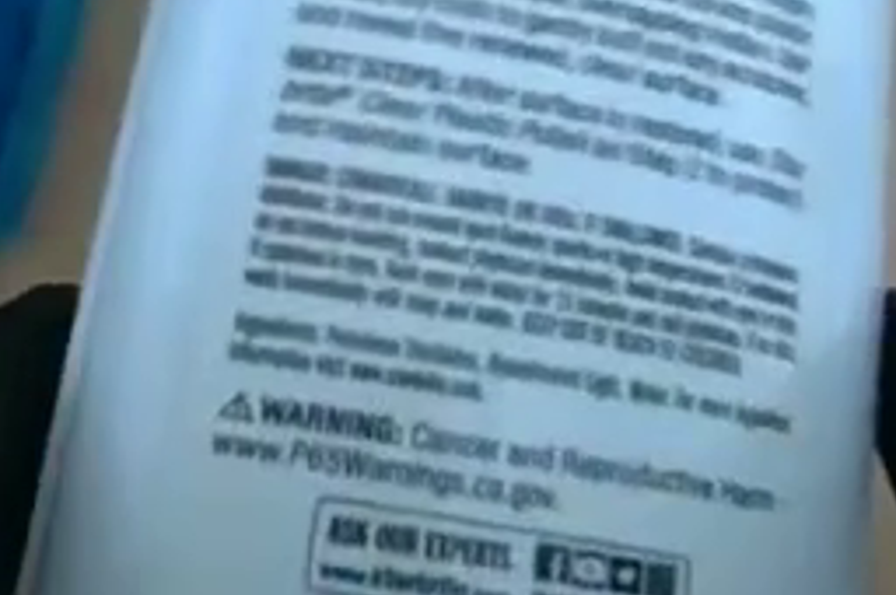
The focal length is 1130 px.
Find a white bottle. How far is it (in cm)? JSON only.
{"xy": [453, 516], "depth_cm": 7.7}
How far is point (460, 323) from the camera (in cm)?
8.0
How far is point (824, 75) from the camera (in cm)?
9.2
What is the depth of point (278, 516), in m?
0.076
